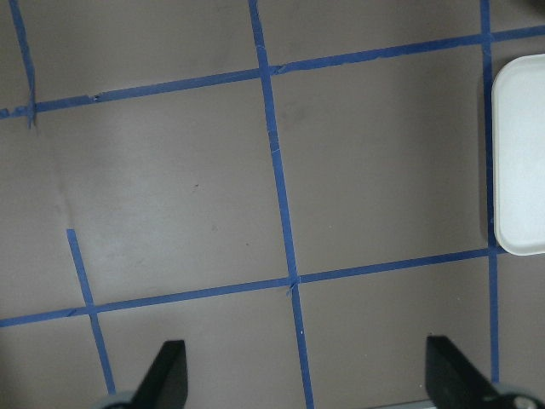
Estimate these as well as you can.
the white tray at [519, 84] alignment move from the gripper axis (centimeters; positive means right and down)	(25.5, -15.7)
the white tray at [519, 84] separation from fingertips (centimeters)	41.7
